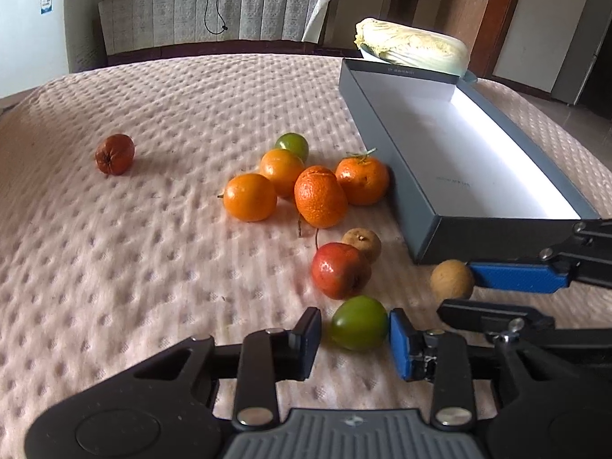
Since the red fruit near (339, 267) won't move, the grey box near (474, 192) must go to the left in the image to meet it.
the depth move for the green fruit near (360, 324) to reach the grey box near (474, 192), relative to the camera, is farther
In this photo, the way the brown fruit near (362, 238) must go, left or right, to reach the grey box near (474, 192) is right.
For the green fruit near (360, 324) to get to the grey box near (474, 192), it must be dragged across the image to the right.
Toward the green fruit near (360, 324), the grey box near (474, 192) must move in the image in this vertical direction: down.
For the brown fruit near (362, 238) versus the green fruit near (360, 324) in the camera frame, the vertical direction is up.
